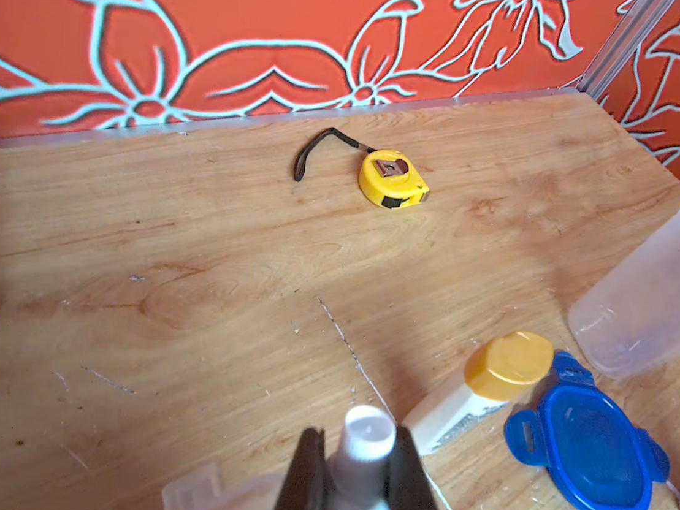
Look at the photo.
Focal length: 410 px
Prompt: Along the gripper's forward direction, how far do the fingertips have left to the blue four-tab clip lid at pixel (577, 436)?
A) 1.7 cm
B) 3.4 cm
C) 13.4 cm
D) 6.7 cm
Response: C

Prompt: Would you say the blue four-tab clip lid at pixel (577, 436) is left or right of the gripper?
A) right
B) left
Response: A

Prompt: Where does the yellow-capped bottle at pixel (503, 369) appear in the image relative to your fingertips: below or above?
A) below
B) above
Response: B

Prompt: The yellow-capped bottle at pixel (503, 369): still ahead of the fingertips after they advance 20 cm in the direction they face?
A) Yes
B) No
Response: B

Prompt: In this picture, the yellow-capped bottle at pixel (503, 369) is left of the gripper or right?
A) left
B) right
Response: B

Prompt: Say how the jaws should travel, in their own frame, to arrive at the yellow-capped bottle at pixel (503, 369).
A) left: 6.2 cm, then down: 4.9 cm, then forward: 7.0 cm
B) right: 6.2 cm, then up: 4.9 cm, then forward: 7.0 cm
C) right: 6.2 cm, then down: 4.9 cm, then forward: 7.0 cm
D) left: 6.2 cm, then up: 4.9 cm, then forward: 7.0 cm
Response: C

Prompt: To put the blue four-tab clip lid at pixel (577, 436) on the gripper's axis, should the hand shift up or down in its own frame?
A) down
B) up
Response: A

